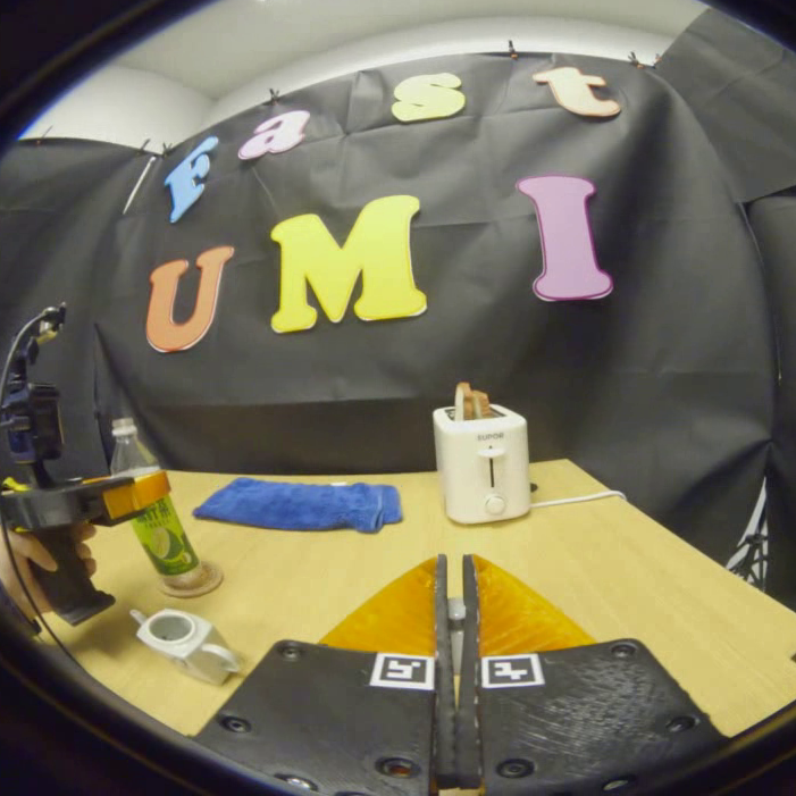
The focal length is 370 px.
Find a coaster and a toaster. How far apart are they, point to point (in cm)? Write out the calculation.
Coaster: at (193, 580), depth ≈ 32.0 cm
Toaster: at (482, 466), depth ≈ 50.2 cm
Gap across the image ≈ 37.1 cm
Depth gap = 50.2 - 32.0 = 18.2 cm
Total distance = √(gap across the image² + depth gap²) = √(37.1² + 18.2²) = 41.3 cm
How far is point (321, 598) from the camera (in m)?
0.343
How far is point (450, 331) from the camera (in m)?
0.715
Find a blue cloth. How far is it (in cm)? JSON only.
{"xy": [296, 503], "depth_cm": 59.9}
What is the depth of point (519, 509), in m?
0.526
